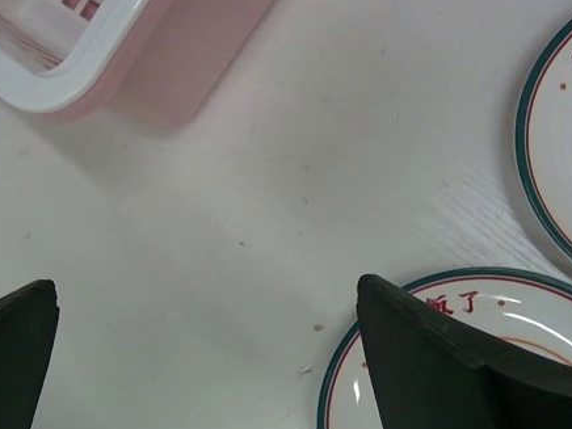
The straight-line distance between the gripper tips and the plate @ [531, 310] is 210 mm.
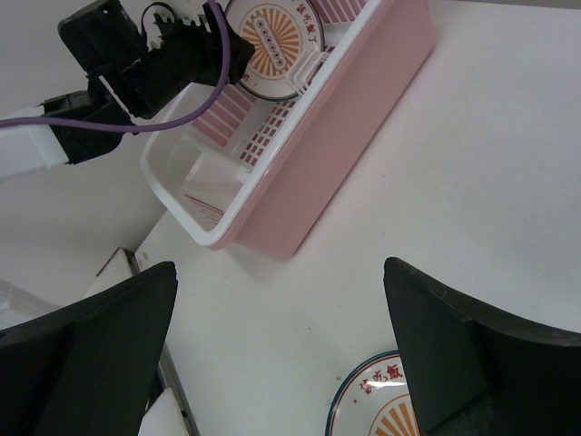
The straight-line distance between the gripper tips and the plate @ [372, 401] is 277 mm.
